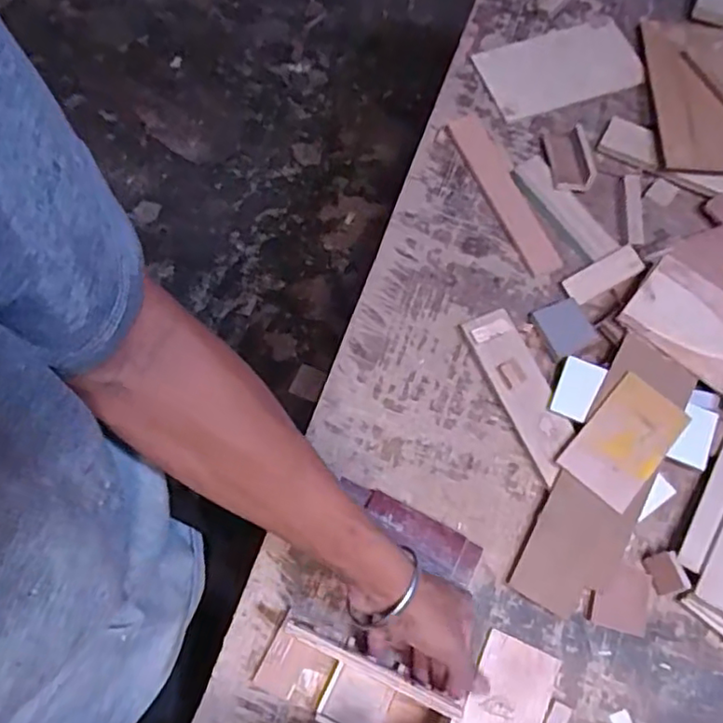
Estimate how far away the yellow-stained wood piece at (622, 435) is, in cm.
60.7
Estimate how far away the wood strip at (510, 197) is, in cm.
72.6
